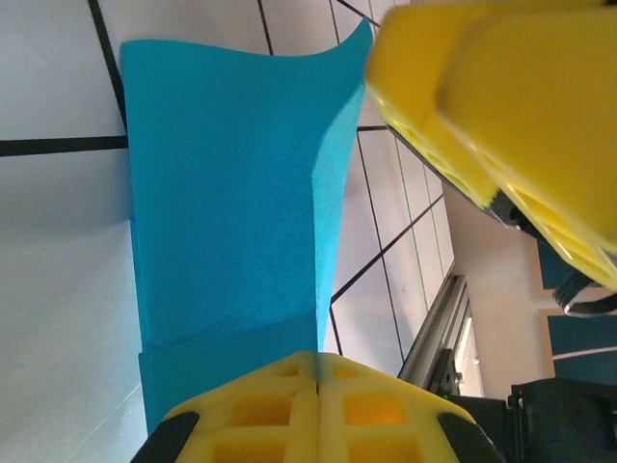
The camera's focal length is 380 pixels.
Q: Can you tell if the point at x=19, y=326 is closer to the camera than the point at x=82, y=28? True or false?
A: True.
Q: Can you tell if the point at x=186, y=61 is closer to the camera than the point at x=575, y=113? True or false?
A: False.
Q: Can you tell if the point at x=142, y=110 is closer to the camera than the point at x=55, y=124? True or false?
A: False.
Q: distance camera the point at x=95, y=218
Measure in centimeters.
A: The depth is 11.2 cm.
